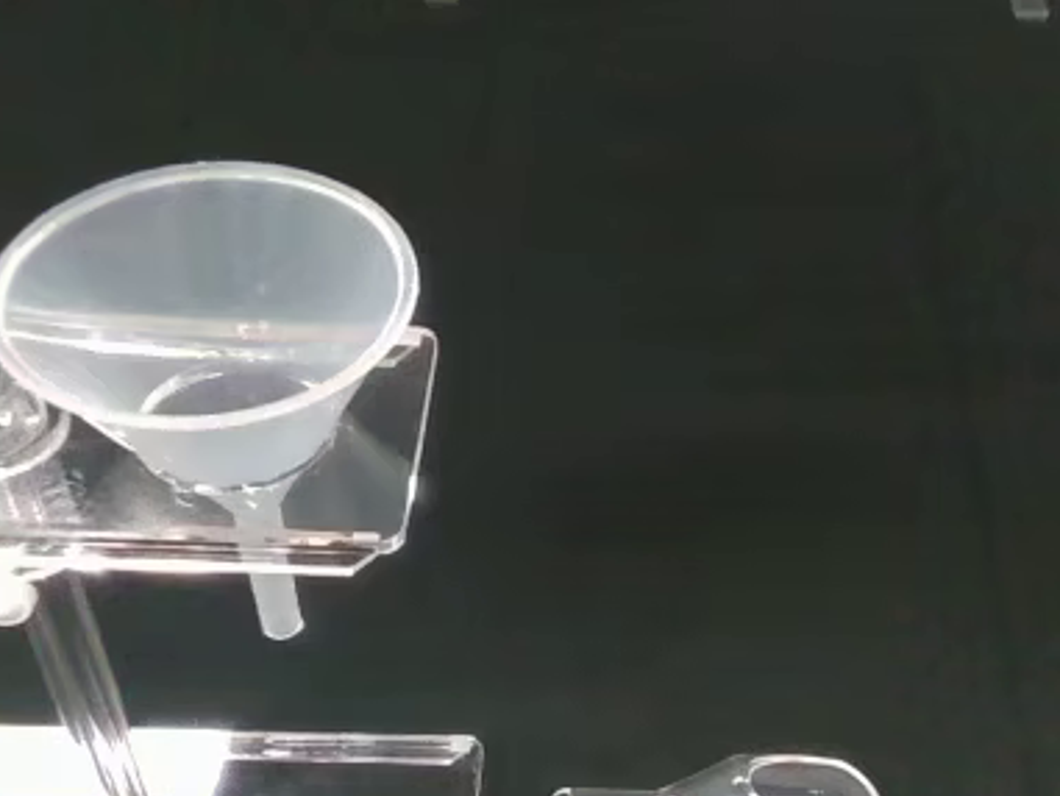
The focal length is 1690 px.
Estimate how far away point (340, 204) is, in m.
0.39
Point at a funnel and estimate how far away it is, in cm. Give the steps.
Pixel: (204, 307)
Edges: (137, 453), (382, 210)
Size in the image = √((382 − 137)² + (453 − 210)²) = 345 px
Real size ≈ 7.7 cm
Depth = focal length × real size / size in the image = 1690 × 7.7 / 345 = 37.7 cm
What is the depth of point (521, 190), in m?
0.78
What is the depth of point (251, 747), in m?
0.56
